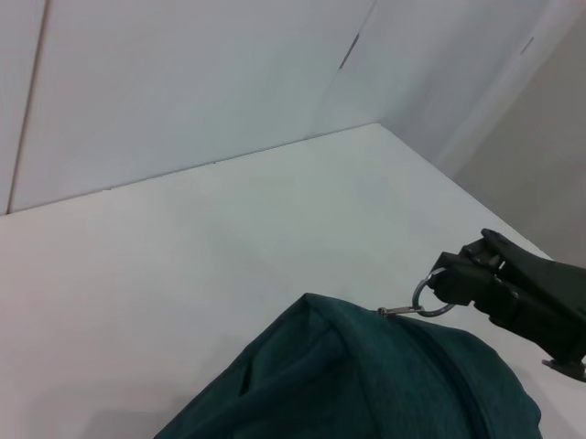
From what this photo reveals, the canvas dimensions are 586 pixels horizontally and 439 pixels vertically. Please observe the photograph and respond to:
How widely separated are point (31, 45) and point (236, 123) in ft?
0.841

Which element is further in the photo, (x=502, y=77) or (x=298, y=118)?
(x=502, y=77)

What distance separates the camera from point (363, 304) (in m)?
0.540

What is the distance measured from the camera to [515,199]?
60.93 inches

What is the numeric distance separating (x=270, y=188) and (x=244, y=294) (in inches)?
6.66

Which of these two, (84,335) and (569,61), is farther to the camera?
(569,61)

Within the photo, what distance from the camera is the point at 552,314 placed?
264mm

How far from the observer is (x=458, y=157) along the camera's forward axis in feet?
4.830

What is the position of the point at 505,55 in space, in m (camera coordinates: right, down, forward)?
(0.427, -0.327, 1.100)

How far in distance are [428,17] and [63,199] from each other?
506 mm

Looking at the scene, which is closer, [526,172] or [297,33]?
[297,33]

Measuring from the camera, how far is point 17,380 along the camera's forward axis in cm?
34.0

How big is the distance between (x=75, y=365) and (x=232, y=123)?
287 mm

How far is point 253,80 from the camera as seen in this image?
1.738ft

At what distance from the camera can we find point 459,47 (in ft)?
2.864

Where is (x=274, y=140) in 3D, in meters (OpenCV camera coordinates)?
(-0.015, -0.098, 0.661)

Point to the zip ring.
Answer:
[430,297]

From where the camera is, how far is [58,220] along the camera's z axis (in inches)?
17.53
